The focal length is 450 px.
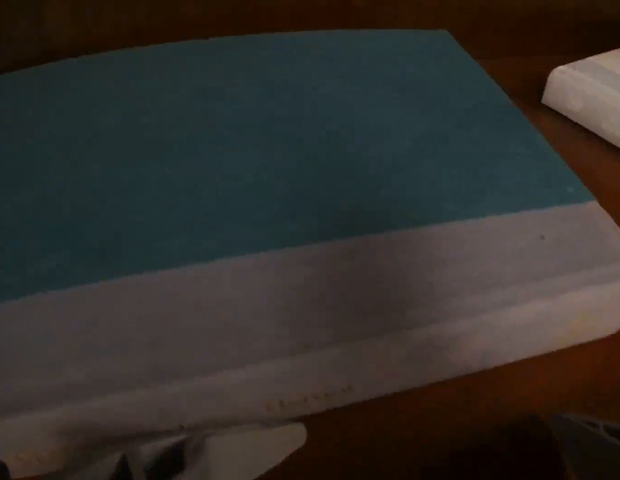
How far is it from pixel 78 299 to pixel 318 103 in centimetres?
10.1

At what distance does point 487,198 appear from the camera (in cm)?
12.6

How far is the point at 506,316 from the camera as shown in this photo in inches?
3.94

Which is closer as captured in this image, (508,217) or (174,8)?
(508,217)

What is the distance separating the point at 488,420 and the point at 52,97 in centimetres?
18.9

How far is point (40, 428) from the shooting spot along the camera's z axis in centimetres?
9.0

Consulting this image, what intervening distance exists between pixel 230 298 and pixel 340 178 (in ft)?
0.166

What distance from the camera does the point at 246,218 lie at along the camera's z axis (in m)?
0.122

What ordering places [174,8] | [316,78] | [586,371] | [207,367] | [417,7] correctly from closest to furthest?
[207,367] < [586,371] < [316,78] < [174,8] < [417,7]

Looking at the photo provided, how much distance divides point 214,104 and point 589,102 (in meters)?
0.176

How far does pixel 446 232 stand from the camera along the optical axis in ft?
0.383

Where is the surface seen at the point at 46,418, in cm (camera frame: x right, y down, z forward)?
(-5.5, 3.5, 8.9)

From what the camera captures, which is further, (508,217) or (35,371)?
(508,217)

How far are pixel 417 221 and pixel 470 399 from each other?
0.052 m

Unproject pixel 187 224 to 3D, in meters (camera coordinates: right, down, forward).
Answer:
(-0.032, -0.004, 0.121)

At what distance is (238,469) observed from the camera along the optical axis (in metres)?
0.097

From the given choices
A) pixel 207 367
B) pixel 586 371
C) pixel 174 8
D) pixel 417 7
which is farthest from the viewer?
pixel 417 7

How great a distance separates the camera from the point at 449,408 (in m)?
0.110

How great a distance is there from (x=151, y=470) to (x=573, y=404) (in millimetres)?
107

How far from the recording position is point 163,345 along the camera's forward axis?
0.319 ft

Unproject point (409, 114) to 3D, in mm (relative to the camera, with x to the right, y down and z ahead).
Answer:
(34, -45, 157)

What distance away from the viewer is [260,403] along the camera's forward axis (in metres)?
0.101

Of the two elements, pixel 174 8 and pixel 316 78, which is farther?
pixel 174 8
